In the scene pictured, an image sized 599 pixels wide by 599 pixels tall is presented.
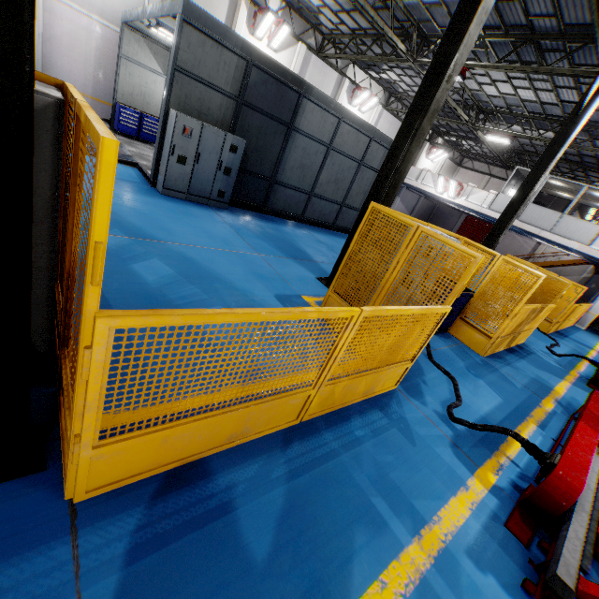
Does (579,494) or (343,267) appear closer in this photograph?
(579,494)

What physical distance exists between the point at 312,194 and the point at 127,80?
31.5 ft

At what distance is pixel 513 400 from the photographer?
584cm

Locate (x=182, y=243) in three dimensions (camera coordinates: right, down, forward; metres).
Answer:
(-2.42, -1.16, 6.23)

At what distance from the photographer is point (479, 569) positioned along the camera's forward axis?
263 cm

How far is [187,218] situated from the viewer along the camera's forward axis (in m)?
7.72

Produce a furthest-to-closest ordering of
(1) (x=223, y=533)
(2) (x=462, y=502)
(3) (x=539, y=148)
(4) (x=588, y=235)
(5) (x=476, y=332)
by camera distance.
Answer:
(3) (x=539, y=148), (4) (x=588, y=235), (5) (x=476, y=332), (2) (x=462, y=502), (1) (x=223, y=533)

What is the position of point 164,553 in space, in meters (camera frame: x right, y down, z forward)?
(-0.87, 1.63, 1.92)

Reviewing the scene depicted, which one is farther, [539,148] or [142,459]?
[539,148]

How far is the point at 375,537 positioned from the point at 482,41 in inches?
691

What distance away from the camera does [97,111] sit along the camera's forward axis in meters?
14.6

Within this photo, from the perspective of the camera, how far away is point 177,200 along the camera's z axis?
344 inches

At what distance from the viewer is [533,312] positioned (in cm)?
789

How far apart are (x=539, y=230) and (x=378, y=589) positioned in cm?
2324

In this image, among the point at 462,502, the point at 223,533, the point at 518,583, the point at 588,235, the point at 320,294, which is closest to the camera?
the point at 223,533

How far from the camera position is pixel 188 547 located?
199 cm

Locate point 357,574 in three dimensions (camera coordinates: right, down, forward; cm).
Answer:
(44, 205, 223)

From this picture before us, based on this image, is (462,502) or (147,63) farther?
(147,63)

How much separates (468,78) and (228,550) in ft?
70.2

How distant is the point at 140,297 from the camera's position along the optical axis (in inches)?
162

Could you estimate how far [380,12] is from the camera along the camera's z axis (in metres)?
13.6

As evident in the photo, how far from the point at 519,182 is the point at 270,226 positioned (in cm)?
3146

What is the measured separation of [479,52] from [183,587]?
62.9 ft
